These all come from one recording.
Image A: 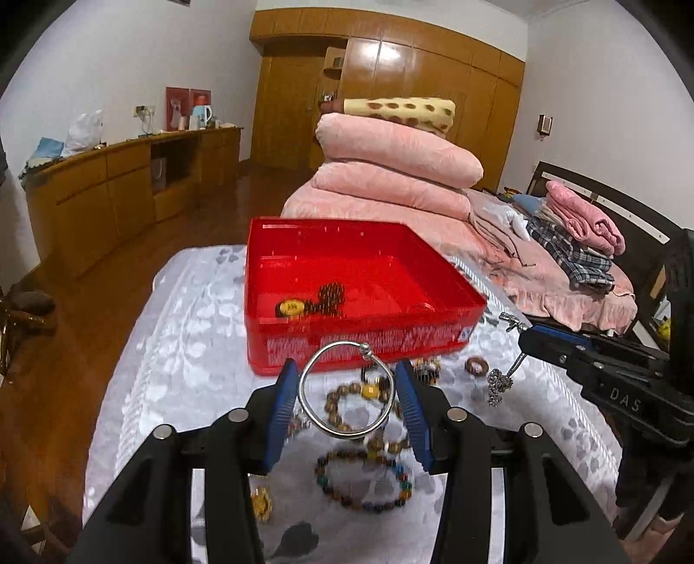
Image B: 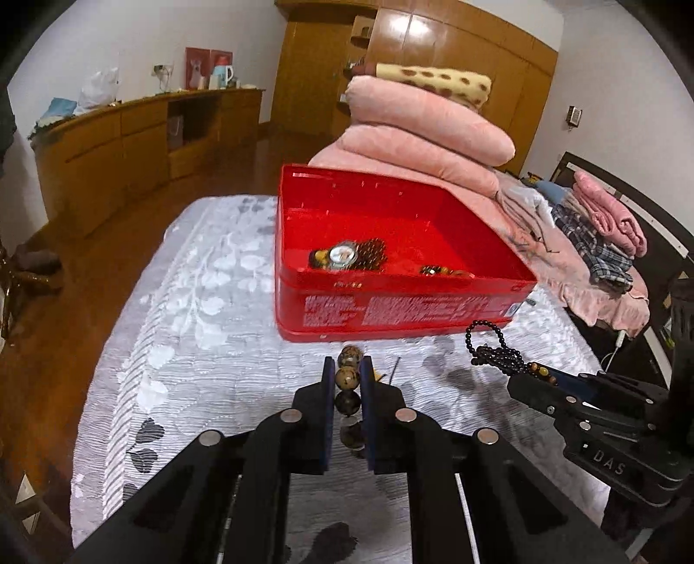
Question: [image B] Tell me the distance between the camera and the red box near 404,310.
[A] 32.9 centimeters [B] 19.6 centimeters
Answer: B

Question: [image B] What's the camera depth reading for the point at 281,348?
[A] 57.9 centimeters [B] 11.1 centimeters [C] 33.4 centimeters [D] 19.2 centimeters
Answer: D

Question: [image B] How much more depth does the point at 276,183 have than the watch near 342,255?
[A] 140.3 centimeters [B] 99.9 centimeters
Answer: A

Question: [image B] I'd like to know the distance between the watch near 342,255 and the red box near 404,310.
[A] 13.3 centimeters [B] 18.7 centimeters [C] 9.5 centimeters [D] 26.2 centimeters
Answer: C

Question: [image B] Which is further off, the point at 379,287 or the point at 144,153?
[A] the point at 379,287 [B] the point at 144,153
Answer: B

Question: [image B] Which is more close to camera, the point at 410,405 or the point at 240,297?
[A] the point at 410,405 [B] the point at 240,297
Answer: A

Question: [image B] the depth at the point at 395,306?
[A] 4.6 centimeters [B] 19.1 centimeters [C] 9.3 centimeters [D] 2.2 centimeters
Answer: B

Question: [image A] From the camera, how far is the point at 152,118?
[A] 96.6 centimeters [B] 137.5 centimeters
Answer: B

